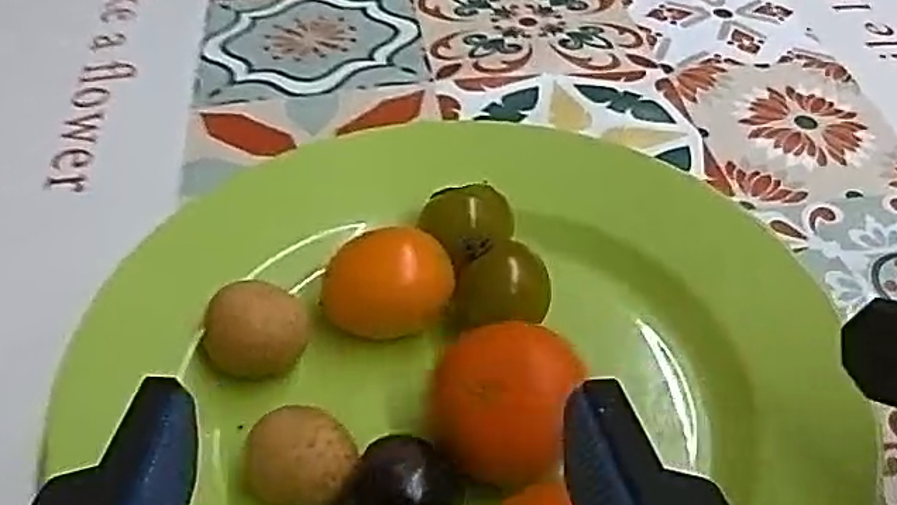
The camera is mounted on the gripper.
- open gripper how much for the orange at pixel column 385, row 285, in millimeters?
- 36 mm.
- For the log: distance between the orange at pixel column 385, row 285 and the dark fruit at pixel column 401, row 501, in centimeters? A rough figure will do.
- 7 cm.
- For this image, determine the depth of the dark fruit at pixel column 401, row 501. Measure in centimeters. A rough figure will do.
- 18 cm.
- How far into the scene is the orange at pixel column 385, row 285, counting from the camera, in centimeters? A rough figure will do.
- 23 cm.
